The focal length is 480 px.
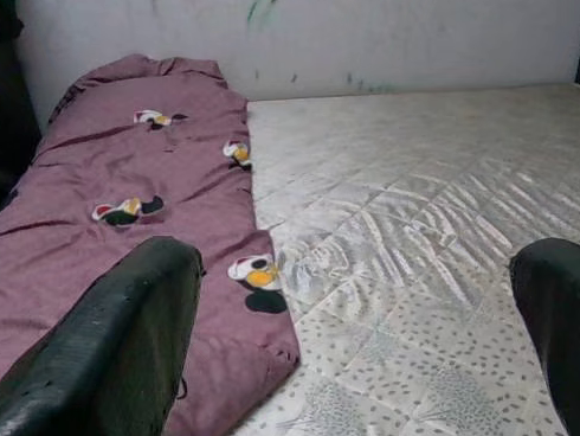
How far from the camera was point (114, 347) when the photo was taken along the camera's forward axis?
0.064 meters

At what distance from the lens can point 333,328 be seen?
0.633m

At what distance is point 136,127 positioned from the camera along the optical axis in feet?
4.069

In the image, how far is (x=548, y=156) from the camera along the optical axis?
111.3 centimetres

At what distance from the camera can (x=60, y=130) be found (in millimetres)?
1228

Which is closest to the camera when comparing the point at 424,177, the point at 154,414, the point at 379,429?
the point at 154,414

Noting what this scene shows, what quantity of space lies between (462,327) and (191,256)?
0.596 m

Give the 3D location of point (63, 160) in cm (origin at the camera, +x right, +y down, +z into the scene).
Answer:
(-49.8, -12.6, 109.7)

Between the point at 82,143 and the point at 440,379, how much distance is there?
0.980 m

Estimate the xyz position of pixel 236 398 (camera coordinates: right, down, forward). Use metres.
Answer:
(-0.055, 0.186, 0.499)

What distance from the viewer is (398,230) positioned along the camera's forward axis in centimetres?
84.4

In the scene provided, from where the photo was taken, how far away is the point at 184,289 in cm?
9.1

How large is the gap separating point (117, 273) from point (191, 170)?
3.187 feet

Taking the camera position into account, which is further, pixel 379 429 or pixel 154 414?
pixel 379 429

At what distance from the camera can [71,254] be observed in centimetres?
77.1

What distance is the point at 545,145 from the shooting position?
3.883 feet

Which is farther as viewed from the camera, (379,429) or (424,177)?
(424,177)

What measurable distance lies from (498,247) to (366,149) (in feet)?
1.599

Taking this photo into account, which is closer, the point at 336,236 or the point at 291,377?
the point at 291,377

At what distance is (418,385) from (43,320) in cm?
46.4

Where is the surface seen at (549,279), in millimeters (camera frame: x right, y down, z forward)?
(48, 11, 86)

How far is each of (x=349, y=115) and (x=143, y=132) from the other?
586 millimetres

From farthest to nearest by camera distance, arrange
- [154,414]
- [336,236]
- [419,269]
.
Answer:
[336,236], [419,269], [154,414]
